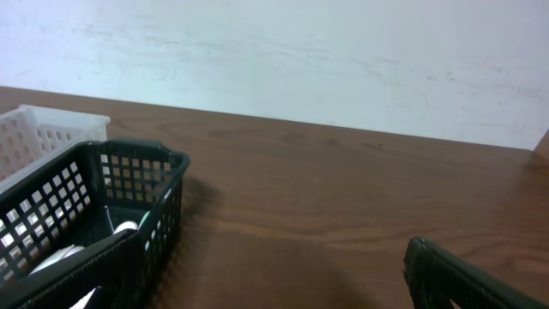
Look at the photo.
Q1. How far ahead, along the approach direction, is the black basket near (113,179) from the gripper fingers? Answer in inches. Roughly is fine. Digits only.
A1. 8

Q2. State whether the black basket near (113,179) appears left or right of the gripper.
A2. left

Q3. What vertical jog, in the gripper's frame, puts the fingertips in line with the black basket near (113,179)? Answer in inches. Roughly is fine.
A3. down by 4

